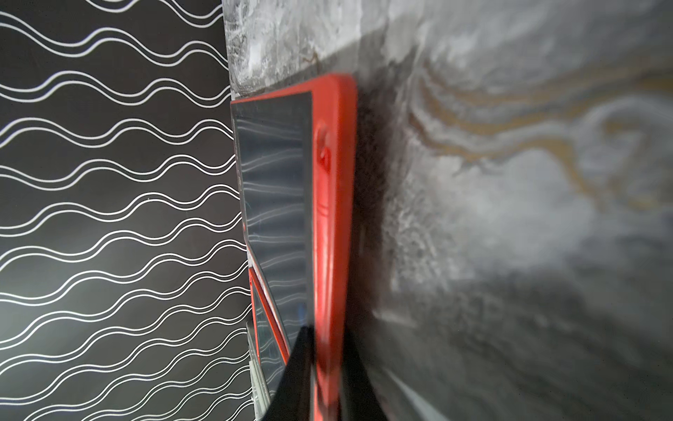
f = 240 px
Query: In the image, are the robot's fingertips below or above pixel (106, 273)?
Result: below
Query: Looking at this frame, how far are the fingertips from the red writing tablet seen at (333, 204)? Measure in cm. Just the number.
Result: 6.1
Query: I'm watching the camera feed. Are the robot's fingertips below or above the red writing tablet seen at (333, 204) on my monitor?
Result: below
